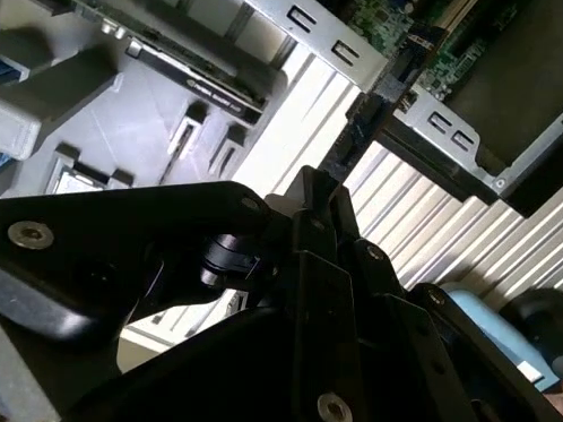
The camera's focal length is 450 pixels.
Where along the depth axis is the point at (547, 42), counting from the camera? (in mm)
It's roughly 271 mm from the lens.

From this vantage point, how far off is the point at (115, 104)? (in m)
Close to 0.35 m.

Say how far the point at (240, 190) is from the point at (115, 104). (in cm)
Best guess: 28 cm.

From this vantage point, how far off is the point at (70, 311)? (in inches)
I'd say 3 in.

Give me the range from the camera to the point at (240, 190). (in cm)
I'd estimate 11 cm.

